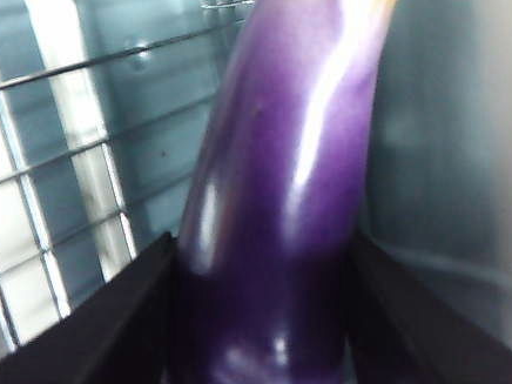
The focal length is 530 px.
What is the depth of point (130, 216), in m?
0.253
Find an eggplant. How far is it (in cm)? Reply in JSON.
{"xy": [257, 335], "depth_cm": 8.8}
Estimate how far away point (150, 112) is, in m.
0.256
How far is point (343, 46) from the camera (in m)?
0.090
